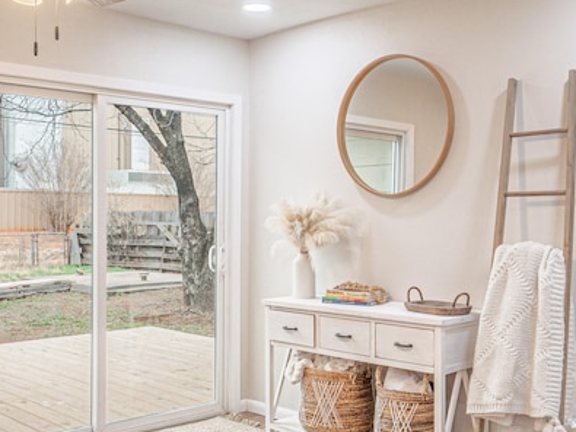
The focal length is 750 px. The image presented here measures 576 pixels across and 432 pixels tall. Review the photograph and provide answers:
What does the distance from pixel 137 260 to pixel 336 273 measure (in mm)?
1156

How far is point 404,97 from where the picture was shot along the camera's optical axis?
12.8 ft

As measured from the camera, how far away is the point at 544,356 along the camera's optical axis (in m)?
3.02

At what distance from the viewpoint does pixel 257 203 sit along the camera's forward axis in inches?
187

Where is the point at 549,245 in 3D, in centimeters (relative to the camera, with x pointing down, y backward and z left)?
(13, -321, -112)

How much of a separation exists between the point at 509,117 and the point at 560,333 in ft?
3.25

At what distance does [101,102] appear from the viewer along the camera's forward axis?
414cm

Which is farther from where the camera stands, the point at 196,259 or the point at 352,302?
the point at 196,259

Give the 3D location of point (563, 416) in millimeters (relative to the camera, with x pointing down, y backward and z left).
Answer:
(822, -3053, -1130)

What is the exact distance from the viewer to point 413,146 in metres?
3.87

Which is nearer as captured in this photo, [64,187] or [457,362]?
[457,362]

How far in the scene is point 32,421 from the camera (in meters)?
3.92

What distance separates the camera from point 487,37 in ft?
11.7

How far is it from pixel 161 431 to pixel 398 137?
214 cm

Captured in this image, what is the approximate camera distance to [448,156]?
3718mm

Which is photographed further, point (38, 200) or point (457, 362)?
point (38, 200)

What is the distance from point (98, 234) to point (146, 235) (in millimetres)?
350

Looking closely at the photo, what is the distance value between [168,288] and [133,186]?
0.66 m

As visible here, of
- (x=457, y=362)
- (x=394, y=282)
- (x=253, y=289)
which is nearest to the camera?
(x=457, y=362)

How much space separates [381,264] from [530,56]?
51.4 inches

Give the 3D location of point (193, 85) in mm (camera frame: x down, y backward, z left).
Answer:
(-783, -4503, 569)

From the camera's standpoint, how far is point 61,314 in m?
4.04

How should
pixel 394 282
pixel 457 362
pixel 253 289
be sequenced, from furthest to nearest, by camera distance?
pixel 253 289, pixel 394 282, pixel 457 362
